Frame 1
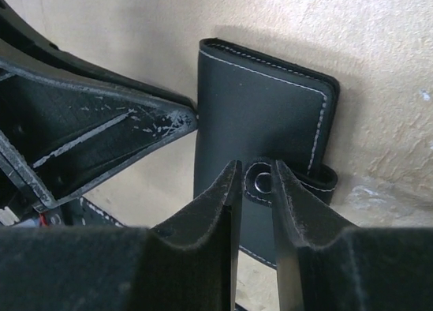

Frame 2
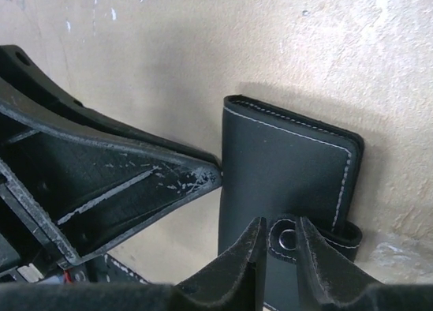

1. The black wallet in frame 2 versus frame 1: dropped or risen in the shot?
dropped
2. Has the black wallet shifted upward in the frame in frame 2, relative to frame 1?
no
